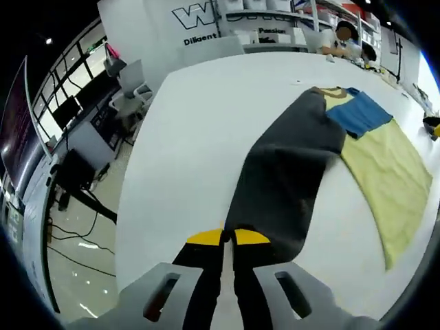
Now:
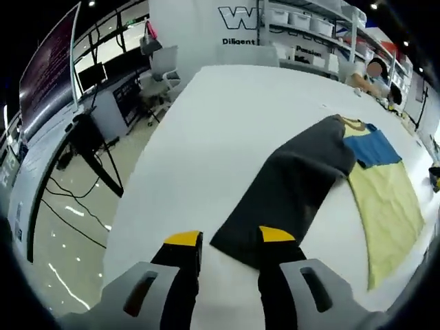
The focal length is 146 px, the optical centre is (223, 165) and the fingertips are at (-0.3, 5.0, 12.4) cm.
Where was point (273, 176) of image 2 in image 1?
[257, 174]
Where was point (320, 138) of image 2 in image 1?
[300, 119]
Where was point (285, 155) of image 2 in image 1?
[265, 149]
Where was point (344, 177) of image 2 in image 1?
[336, 155]
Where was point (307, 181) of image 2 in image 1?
[295, 171]
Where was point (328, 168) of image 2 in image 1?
[315, 152]
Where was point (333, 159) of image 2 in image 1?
[318, 140]
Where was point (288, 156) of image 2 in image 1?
[268, 150]
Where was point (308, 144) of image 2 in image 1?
[287, 129]
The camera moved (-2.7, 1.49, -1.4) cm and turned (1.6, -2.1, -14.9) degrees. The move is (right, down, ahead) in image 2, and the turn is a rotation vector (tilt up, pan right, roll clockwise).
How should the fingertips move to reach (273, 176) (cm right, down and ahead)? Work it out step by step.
In image 1: (257, 174)
Lens distortion: too large to triangulate
Estimated depth ≈ 19.5 cm
Right of the camera ≈ 6.9 cm
Down from the camera ≈ 1.6 cm
From the fingertips = (right, down, depth) - fingertips = (6.9, 1.6, 19.5) - (-0.3, 5.0, 12.4) = (7.2, -3.4, 7.1) cm
Between the fingers? no
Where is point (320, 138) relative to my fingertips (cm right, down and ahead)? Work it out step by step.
In image 1: (300, 119)
Lens distortion: too large to triangulate
Estimated depth ≈ 24.1 cm
Right of the camera ≈ 19.4 cm
Down from the camera ≈ -5.3 cm
From the fingertips = (right, down, depth) - fingertips = (19.4, -5.3, 24.1) - (-0.3, 5.0, 12.4) = (19.7, -10.3, 11.7) cm
Between the fingers? no
